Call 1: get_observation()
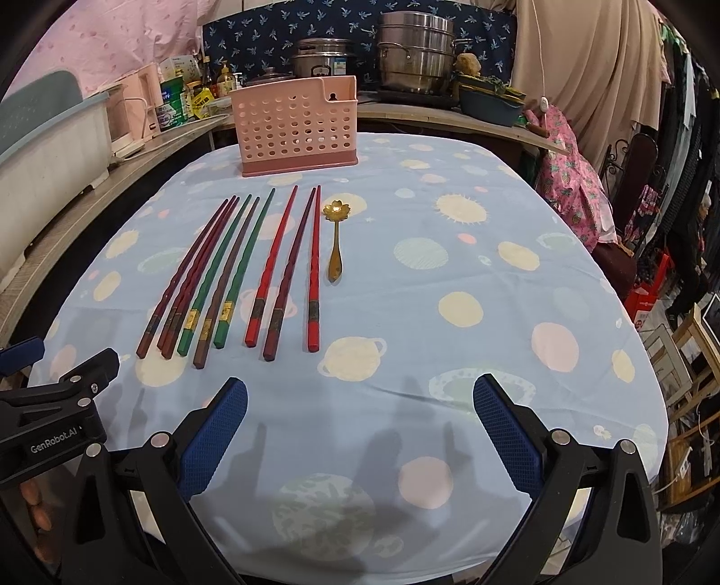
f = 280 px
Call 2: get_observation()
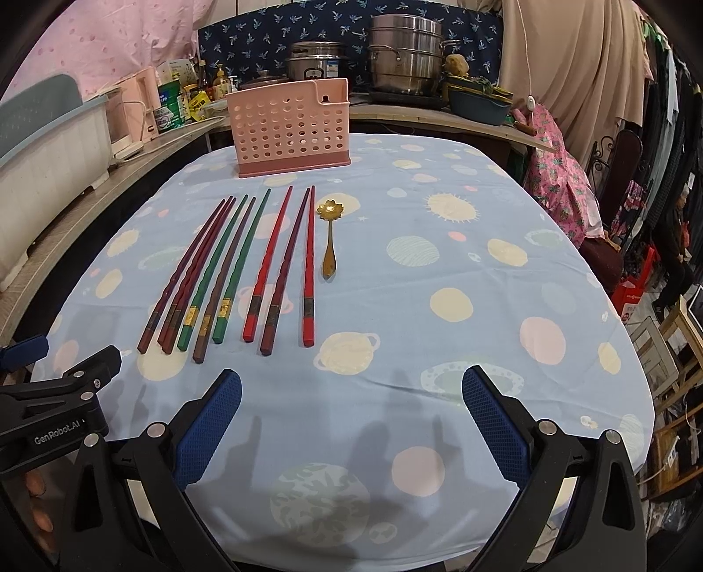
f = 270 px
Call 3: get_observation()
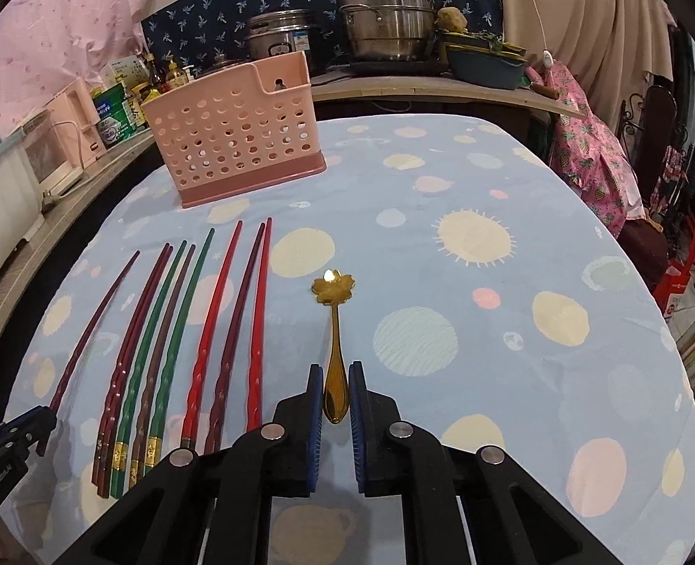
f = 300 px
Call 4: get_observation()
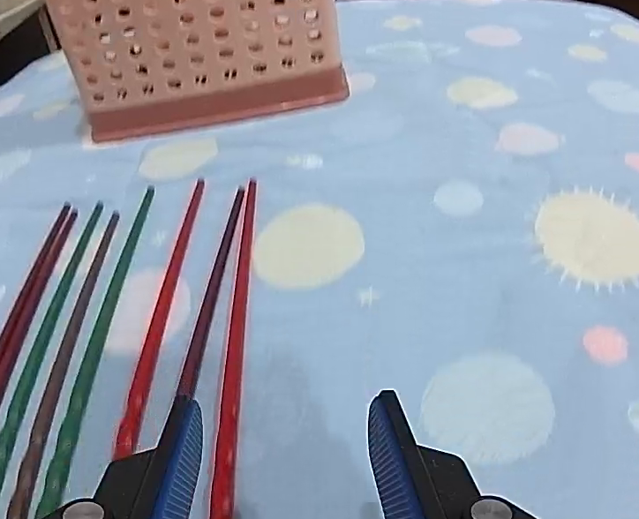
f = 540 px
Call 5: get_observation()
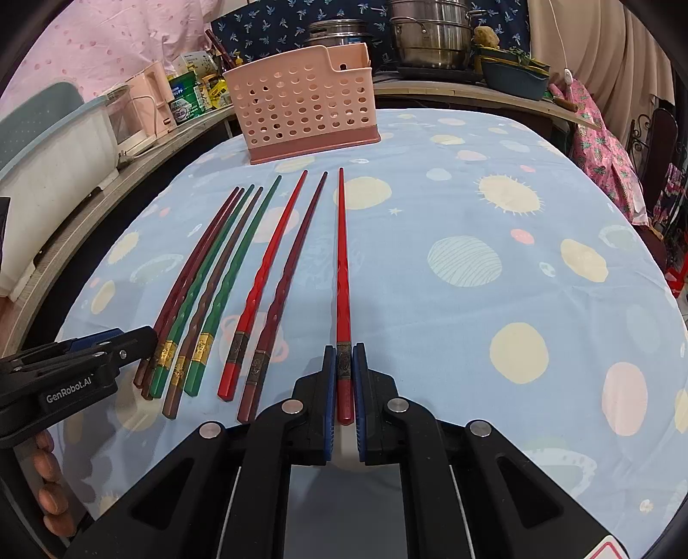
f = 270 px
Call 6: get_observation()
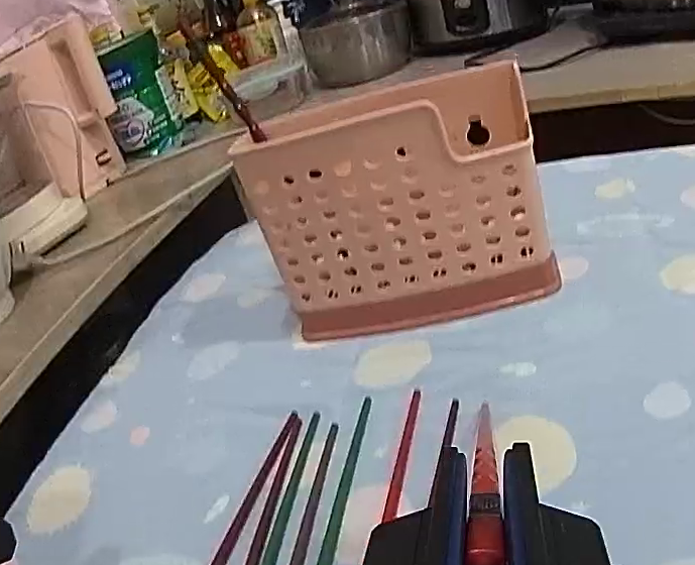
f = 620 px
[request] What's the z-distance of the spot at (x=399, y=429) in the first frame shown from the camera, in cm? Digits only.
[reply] 14.4
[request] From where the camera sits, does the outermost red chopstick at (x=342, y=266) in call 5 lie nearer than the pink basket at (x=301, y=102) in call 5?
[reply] yes
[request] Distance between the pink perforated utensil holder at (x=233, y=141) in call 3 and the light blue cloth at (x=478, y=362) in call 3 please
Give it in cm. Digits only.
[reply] 31.2
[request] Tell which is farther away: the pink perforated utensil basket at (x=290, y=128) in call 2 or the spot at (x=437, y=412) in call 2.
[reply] pink perforated utensil basket at (x=290, y=128) in call 2
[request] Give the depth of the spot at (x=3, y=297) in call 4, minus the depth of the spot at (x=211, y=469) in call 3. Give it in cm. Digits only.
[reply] 19.7
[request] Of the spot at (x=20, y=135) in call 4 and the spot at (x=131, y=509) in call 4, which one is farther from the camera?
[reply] spot at (x=20, y=135) in call 4
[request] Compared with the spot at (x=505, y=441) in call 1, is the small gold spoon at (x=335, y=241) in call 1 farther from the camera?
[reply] yes
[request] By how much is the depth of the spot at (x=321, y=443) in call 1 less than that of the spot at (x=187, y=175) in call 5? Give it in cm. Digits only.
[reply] 24.1
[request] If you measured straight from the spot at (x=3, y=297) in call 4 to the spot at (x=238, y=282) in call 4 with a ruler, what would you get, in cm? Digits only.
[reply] 13.4
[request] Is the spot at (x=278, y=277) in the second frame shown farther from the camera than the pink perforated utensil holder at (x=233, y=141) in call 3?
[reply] no
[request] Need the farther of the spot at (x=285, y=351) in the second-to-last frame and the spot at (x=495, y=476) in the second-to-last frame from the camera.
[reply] spot at (x=285, y=351) in the second-to-last frame
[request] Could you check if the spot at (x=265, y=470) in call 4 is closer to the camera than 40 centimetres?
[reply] yes
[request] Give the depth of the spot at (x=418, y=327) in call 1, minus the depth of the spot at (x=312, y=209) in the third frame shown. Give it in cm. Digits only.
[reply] -7.9
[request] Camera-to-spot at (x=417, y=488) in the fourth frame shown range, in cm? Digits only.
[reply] 8.5
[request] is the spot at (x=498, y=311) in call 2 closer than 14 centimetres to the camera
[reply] no
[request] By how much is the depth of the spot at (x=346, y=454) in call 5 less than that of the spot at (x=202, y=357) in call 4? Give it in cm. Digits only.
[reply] 11.9
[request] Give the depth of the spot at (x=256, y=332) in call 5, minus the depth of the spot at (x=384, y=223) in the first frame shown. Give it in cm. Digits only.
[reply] -13.1
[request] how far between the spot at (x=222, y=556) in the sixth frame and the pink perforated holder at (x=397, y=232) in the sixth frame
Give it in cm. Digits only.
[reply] 21.8
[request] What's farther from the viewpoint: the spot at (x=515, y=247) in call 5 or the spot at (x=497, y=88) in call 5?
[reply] spot at (x=497, y=88) in call 5
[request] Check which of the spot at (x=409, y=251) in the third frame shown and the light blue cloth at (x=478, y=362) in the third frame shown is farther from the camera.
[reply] spot at (x=409, y=251) in the third frame shown
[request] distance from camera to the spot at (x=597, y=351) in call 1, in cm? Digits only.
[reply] 17.1
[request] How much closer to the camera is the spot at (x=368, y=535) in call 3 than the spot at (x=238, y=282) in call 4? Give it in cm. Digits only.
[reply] 14.7
